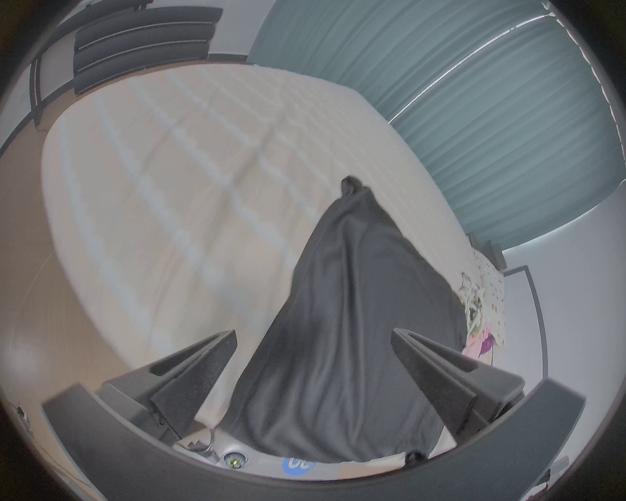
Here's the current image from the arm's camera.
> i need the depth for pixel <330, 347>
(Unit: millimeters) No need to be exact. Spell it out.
one hundred seventy-two millimetres
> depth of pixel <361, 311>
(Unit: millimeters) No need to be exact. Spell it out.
two hundred twelve millimetres
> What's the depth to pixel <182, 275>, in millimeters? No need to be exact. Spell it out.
one hundred twenty-eight millimetres
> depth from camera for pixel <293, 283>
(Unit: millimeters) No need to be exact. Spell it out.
one hundred eighty-four millimetres
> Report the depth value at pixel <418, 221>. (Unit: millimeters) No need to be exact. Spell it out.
four hundred sixty-five millimetres
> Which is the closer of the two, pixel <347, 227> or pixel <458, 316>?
pixel <347, 227>
